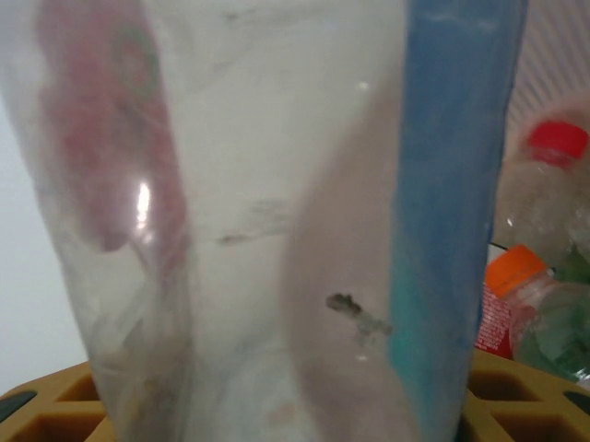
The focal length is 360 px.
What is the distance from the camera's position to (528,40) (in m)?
0.197

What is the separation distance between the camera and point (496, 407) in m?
0.059

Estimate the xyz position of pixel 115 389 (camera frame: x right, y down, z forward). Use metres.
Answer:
(-0.033, 0.031, 0.066)

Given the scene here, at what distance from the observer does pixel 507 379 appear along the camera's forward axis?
6.7cm

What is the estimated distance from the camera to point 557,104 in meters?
0.229

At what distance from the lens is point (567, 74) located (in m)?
0.208

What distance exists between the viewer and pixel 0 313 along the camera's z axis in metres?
0.343

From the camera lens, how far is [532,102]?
0.230 metres

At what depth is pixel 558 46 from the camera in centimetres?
19.5

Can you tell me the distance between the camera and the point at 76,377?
69 millimetres

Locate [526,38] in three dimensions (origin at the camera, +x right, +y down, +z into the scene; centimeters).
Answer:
(12.6, -9.9, 19.6)
